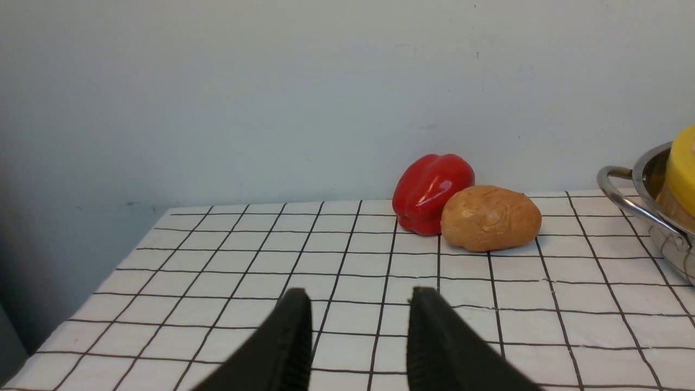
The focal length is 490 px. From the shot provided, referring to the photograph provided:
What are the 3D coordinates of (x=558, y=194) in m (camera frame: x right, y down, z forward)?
(0.236, -0.008, 0.557)

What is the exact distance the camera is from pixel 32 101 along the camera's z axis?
0.58 m

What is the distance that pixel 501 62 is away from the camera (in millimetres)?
509

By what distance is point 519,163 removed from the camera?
0.56 metres

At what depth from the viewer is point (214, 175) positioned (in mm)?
603

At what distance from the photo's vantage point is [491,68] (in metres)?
0.51

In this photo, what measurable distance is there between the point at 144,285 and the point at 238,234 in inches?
4.39

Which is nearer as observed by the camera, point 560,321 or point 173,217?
point 560,321

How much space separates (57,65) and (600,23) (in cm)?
58.6

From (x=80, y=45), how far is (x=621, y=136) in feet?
1.97

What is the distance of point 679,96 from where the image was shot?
50.8 centimetres

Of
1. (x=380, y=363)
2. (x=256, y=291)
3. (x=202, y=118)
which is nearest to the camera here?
(x=380, y=363)

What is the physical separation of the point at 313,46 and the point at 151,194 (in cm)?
28.4

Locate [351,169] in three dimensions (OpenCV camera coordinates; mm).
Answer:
(2, -39, 580)

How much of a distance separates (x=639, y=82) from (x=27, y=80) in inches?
26.61

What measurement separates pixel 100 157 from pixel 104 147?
15mm

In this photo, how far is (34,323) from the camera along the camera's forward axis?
0.75 meters

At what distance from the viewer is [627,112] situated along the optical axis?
0.52 m

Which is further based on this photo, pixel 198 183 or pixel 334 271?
pixel 198 183

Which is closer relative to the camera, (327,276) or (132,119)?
(327,276)

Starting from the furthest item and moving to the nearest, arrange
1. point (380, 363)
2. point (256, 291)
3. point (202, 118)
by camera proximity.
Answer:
1. point (202, 118)
2. point (256, 291)
3. point (380, 363)

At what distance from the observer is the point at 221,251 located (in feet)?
1.69

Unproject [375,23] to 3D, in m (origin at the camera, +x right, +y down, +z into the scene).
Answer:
(0.026, -0.183, 0.504)
